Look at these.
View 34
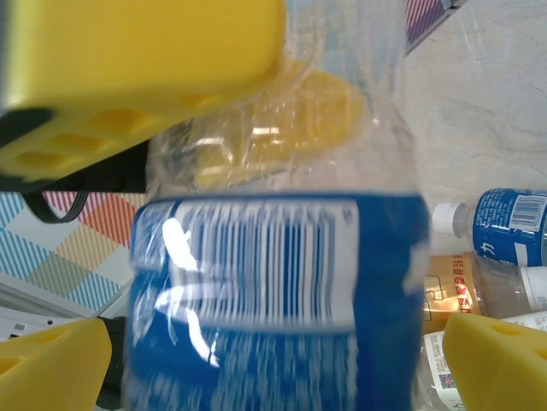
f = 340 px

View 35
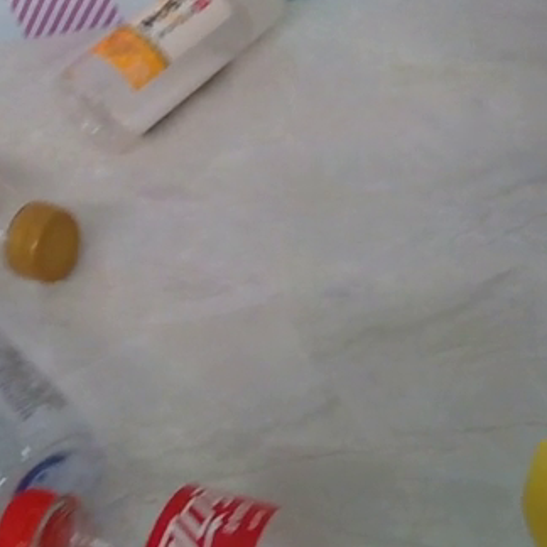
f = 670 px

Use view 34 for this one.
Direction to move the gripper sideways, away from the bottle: left.
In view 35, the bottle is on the left.
